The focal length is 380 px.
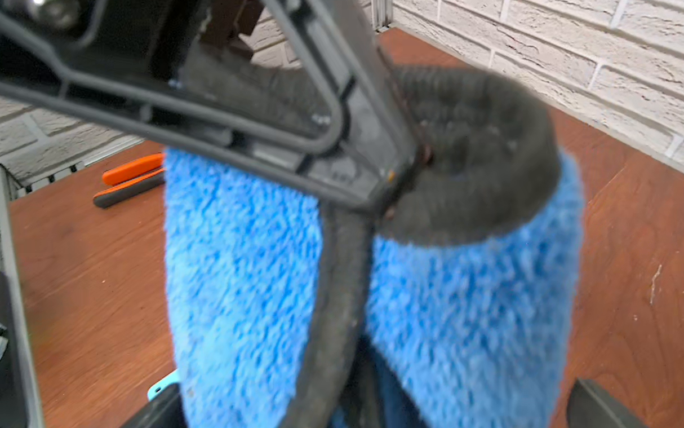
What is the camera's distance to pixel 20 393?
15.00 inches

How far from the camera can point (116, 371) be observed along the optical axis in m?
0.386

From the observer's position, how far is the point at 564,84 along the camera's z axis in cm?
52.4

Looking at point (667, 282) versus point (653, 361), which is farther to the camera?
point (667, 282)

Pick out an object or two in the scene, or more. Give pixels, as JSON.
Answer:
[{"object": "cloth", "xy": [463, 325]}]

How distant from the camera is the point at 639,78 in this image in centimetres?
43.2

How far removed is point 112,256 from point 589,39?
648 millimetres

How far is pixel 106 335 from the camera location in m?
0.411

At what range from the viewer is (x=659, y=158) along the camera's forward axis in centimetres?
46.1

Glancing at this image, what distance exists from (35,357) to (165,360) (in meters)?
0.127

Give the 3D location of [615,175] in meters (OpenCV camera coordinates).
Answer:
(0.365, -0.048, 0.462)

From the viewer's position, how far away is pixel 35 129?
1.991 ft

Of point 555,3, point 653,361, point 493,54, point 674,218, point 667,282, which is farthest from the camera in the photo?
point 493,54

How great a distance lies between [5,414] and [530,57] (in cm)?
72.2

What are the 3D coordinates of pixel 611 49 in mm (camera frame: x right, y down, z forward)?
(353, -200, 445)

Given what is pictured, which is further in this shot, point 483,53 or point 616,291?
point 483,53

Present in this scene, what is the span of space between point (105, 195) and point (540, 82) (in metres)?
0.637

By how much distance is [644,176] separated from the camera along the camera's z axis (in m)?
0.455
